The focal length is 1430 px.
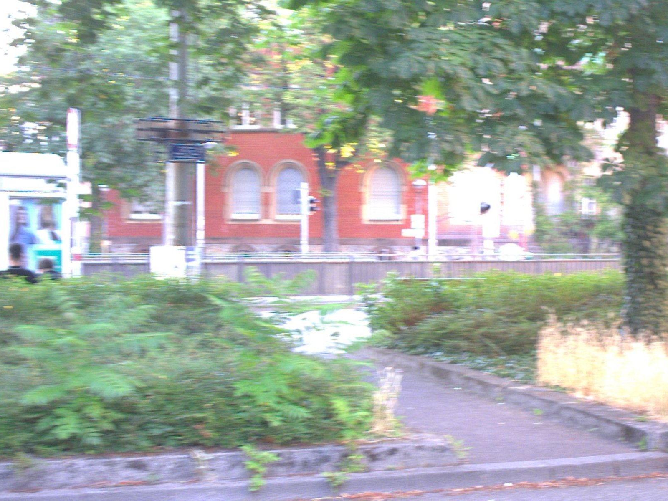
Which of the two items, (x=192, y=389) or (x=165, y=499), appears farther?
(x=192, y=389)

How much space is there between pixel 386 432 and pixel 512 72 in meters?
3.19

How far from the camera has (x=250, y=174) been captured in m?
64.2

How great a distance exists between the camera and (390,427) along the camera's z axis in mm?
9372

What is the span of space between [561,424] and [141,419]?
12.5ft

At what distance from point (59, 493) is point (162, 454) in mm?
680

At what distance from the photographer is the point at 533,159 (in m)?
10.7

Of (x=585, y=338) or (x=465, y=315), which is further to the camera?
(x=465, y=315)

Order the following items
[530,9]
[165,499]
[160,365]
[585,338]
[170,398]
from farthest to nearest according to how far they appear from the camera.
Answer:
[585,338]
[530,9]
[160,365]
[170,398]
[165,499]

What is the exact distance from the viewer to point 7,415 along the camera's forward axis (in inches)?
337

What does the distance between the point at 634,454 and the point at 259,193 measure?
54.8m

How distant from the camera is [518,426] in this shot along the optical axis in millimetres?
10968

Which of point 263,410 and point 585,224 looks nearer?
point 263,410

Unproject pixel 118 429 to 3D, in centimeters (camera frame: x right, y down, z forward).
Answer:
(-129, 106, 855)

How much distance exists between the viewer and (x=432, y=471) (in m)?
8.92

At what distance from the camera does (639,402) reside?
11116 millimetres

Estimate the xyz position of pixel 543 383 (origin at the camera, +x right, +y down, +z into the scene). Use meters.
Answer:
(1.81, 1.13, 12.34)

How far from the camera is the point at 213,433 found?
8.64 meters

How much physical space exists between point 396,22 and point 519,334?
383 centimetres

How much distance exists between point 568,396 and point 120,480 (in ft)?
15.4

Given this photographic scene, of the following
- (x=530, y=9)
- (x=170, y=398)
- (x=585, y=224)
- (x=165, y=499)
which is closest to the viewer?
(x=165, y=499)

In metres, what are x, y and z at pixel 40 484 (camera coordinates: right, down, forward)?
(-1.67, 1.32, 8.12)

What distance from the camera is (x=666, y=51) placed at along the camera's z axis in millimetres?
11609
